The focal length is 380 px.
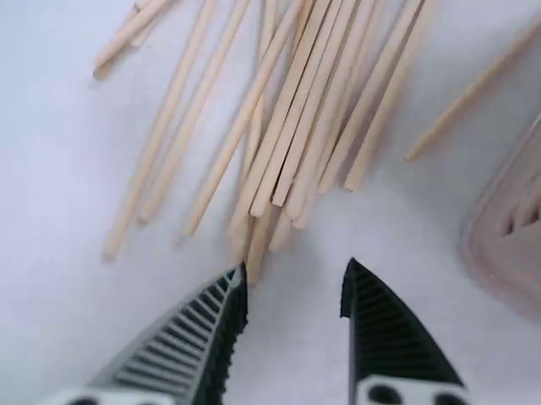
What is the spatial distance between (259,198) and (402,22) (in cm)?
10.0

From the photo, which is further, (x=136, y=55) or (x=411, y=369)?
(x=136, y=55)

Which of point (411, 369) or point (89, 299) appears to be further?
point (89, 299)

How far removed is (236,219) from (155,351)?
3.37 inches

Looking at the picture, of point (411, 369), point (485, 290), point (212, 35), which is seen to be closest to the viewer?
point (411, 369)

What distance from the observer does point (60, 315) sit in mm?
187

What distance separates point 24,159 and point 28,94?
38 mm

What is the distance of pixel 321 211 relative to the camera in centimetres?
16.4

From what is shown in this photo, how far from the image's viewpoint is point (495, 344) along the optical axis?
13.6 centimetres

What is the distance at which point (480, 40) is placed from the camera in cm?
16.0

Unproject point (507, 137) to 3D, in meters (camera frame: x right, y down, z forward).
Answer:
(0.093, -0.026, 0.150)

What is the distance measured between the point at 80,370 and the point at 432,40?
0.217 metres

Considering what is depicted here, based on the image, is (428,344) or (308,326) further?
(308,326)

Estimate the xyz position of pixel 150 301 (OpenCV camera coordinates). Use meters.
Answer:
(-0.056, 0.045, 0.177)

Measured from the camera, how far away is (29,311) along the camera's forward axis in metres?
0.191

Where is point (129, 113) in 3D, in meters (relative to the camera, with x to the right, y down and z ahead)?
(-0.073, -0.047, 0.196)

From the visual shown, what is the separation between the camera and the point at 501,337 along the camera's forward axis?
0.447 feet

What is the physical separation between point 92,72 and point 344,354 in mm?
189

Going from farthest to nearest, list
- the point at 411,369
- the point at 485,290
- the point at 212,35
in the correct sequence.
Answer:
the point at 212,35 → the point at 485,290 → the point at 411,369

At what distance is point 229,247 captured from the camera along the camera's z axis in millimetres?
172

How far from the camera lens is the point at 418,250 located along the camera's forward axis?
0.489ft

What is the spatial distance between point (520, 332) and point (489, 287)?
18 mm

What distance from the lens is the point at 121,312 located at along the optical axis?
0.588 feet
